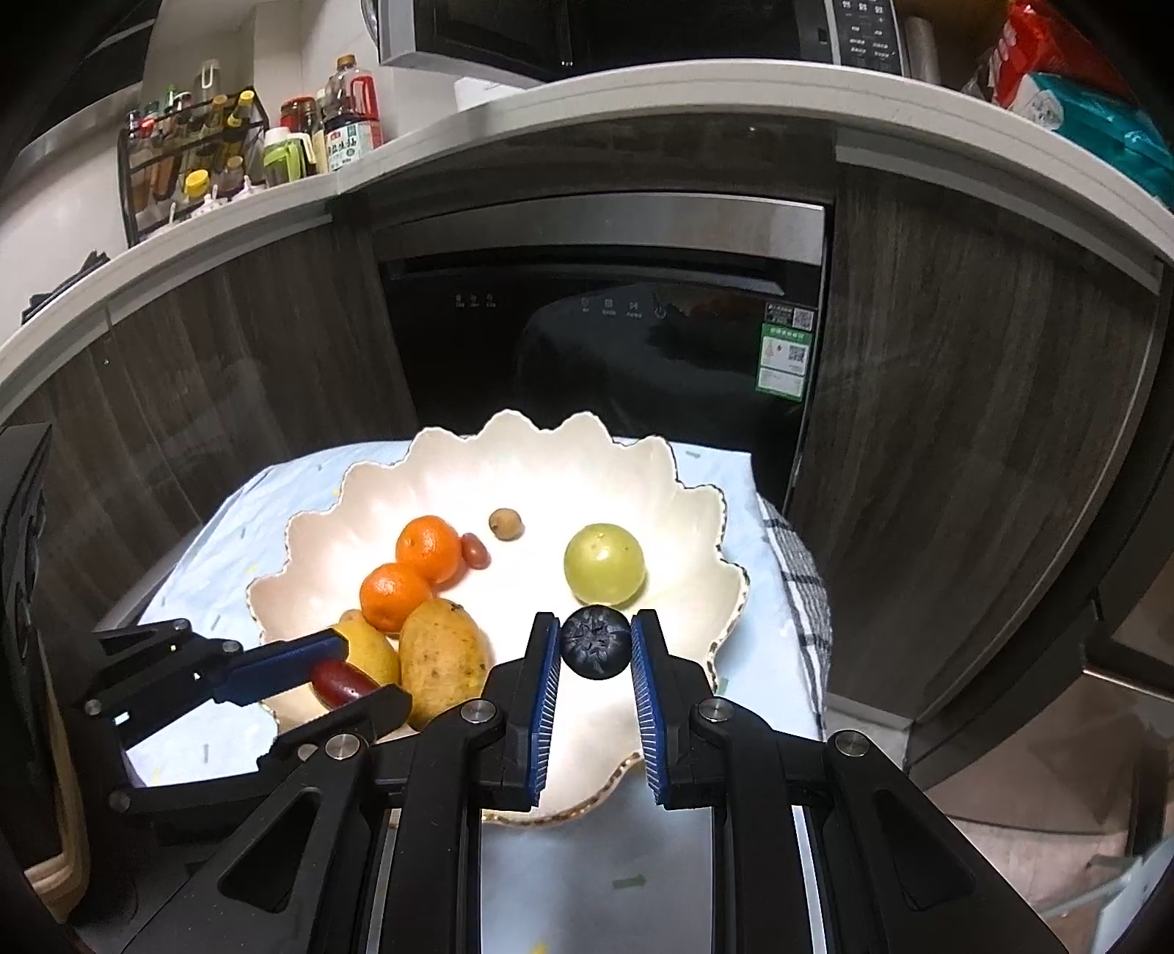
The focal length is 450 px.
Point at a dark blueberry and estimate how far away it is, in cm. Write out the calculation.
Pixel: (596, 641)
Edge pixels: (595, 605), (595, 679)
Span in the image = 679 − 605 = 74 px
Actual span ≈ 2.0 cm
Depth = focal length × actual span ÷ span in the image = 450 × 2.0 ÷ 74 = 12.2 cm
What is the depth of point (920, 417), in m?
0.309
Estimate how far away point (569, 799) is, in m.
0.137
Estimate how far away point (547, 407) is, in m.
0.551
